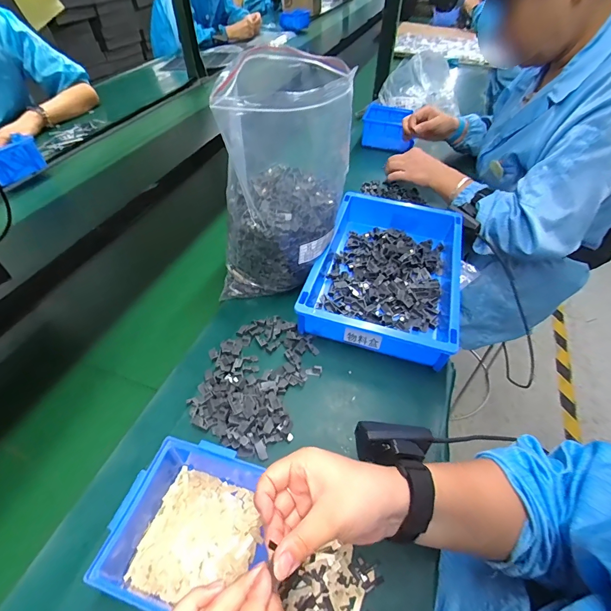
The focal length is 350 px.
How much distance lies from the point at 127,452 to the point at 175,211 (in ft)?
2.14

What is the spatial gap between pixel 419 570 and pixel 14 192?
1.05 metres

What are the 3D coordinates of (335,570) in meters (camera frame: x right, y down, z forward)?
(0.028, 0.249, 0.332)

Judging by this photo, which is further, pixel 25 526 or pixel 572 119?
pixel 572 119

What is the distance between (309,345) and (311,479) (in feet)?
0.77

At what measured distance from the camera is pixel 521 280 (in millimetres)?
752

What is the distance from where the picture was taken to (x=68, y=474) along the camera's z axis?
395 millimetres

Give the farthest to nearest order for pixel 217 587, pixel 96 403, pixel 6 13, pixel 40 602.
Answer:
pixel 6 13 → pixel 96 403 → pixel 40 602 → pixel 217 587

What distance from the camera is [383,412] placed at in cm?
45.4

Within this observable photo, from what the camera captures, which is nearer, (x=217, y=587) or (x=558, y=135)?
(x=217, y=587)

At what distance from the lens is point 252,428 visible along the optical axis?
1.343 feet

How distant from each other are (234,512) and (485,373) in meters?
1.28

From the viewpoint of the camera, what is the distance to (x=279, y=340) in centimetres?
50.7

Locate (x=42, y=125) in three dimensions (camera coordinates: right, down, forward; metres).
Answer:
(-0.755, -0.518, 1.017)

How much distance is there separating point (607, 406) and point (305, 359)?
1316 millimetres

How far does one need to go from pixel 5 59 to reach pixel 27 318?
3.216 ft

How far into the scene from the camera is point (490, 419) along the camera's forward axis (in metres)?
1.23

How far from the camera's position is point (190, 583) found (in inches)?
12.47

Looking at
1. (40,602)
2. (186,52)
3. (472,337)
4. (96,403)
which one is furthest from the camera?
(186,52)

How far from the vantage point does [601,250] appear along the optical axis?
75.5cm

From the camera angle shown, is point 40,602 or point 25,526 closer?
point 40,602

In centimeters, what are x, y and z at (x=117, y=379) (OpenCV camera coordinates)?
(-25.2, 10.0, 47.5)

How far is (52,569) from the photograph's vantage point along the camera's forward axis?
335 mm
